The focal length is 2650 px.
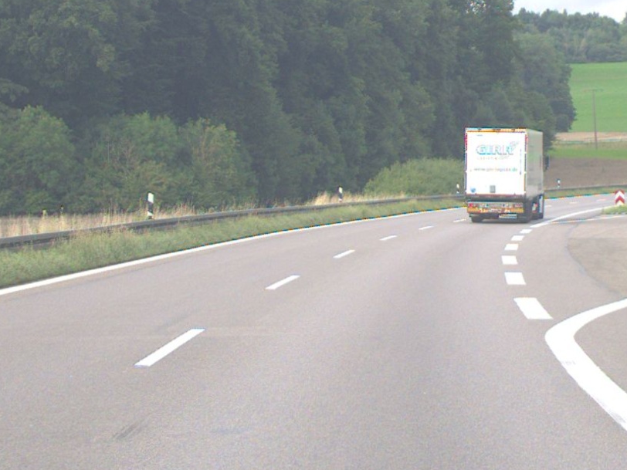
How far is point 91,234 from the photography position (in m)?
49.8

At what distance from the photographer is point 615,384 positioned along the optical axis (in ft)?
68.4

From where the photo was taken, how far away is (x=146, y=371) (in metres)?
21.8

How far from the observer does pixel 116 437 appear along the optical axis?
53.5 feet

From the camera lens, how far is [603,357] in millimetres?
24004

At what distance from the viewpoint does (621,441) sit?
54.0ft

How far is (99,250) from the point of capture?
161 feet

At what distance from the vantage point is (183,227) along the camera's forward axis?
204ft
